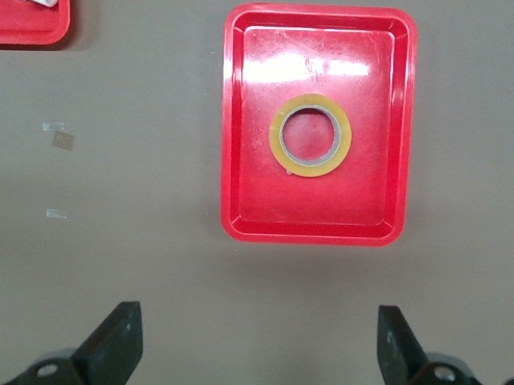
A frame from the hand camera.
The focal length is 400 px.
[request] how far left right up down to get on the tape at (318, 167)
[reply] right by 55 mm; up by 16 mm
[request] if the hand moves 800 mm straight ahead, does it still fall short of the tape at (318, 167)
[reply] no
